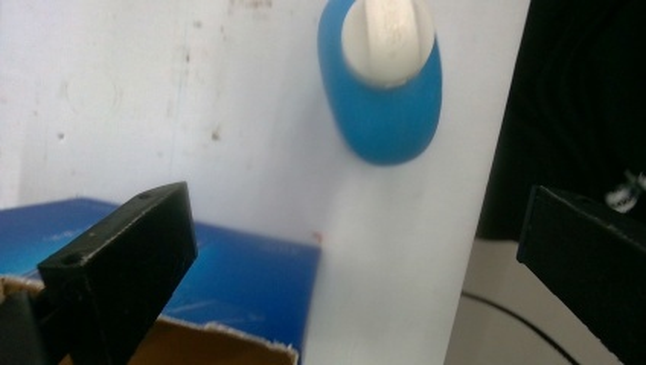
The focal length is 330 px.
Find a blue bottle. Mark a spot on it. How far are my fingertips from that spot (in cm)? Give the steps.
Where the fingertips would meet: pixel (351, 204), depth ≈ 11.4 cm
Blue bottle: pixel (378, 41), depth ≈ 10.8 cm
Forward = object depth - fingertip depth = 10.8 - 11.4 = -0.6 cm
Right of the fingertips ≈ 0.8 cm
Down from the fingertips ≈ -5.4 cm
Total distance = √(forward² + right² + down²) = √((-0.6)² + 0.8² + (-5.4)²) = 5.5 cm
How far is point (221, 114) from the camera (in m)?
0.310
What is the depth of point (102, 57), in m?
0.311
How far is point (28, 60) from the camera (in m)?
0.316
